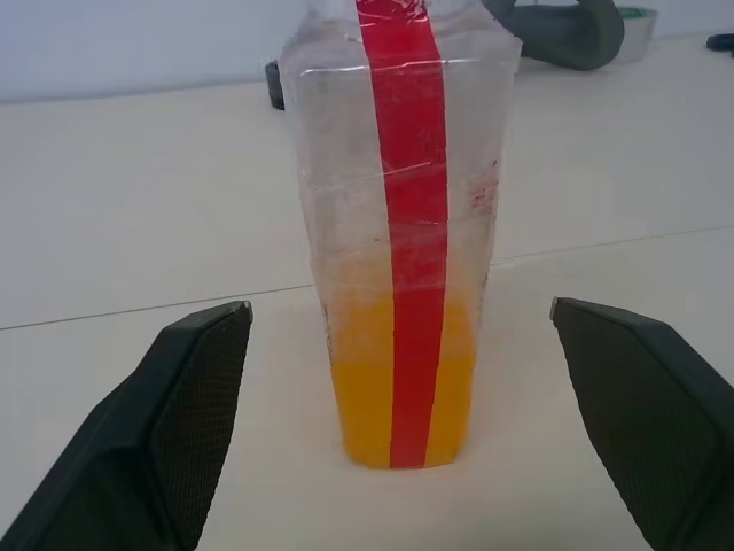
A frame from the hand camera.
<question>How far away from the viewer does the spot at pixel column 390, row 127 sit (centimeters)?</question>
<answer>I'd estimate 9.3 cm.</answer>
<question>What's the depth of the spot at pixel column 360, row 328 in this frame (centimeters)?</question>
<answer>Depth: 12.1 cm.</answer>
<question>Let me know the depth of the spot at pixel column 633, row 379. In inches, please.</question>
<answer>It's roughly 2.9 in from the lens.</answer>
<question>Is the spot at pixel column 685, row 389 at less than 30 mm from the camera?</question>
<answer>no</answer>
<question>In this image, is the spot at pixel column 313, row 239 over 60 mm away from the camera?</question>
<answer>yes</answer>
